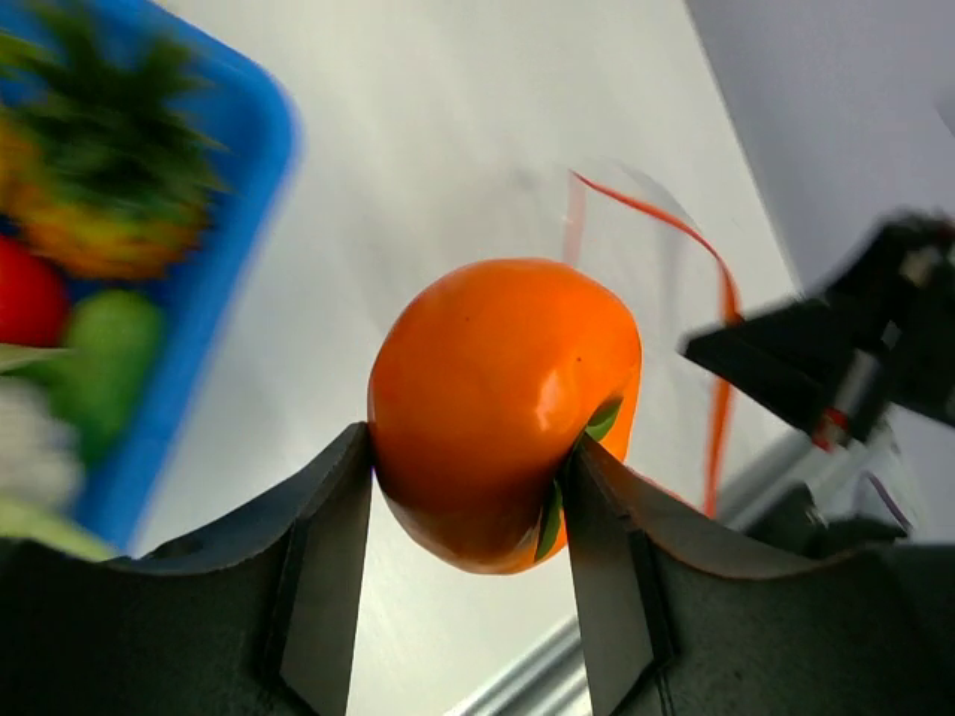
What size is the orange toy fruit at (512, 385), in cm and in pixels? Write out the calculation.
Actual size ≈ 7.1 cm
Opposite edges: (400, 523), (596, 283)
Size in the image = √((596 − 400)² + (523 − 283)²) = 310 px
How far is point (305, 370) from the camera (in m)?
0.418
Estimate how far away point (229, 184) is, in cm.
31.7
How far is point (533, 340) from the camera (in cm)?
11.7
